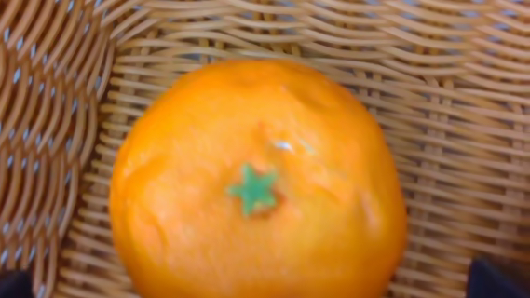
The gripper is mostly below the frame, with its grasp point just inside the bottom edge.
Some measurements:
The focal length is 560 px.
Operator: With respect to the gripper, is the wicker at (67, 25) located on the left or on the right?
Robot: left
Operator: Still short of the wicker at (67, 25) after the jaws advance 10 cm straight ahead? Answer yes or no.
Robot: no
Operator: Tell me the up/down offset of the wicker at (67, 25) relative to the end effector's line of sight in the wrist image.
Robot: up: 4.4 cm
